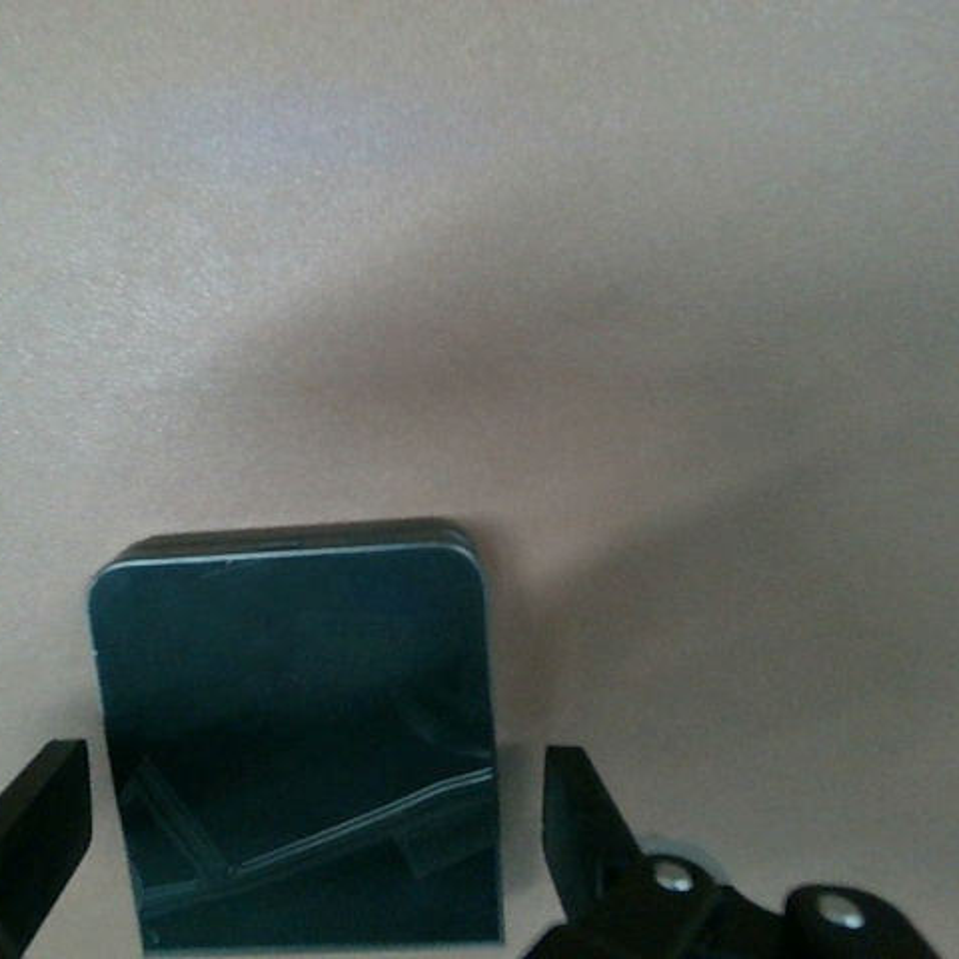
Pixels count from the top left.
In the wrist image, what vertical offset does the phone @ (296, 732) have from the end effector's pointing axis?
16 mm up.

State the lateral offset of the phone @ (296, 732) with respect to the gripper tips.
4 mm to the left.

